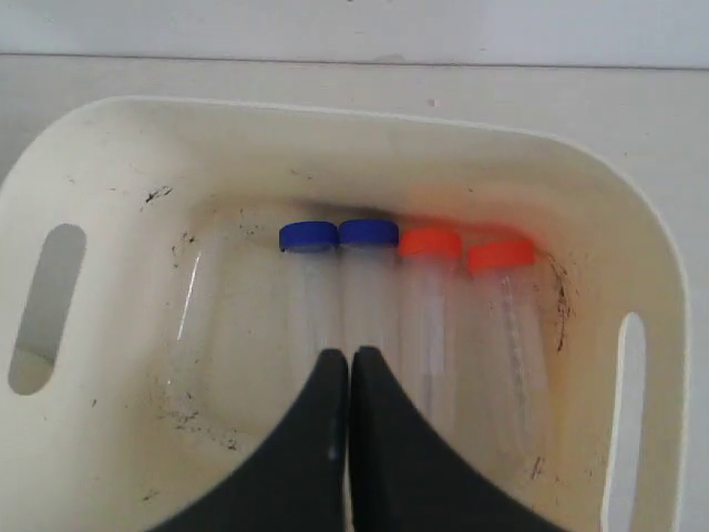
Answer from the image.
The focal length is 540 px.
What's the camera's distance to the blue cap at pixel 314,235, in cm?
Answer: 31.1 cm.
